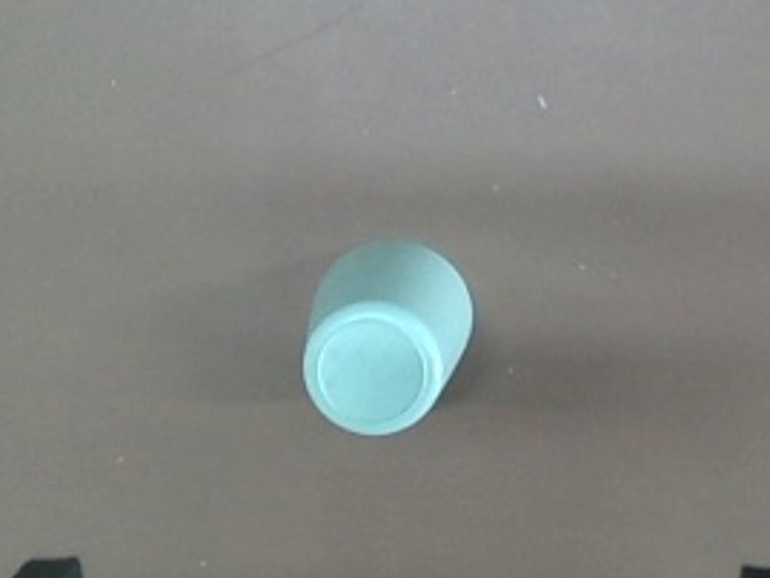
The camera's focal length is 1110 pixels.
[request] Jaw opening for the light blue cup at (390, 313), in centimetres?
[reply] A grasp on the light blue cup at (390, 313) requires a jaw opening of about 6.1 centimetres.
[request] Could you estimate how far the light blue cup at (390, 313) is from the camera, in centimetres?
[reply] In this image, the depth of the light blue cup at (390, 313) is roughly 44.8 centimetres.
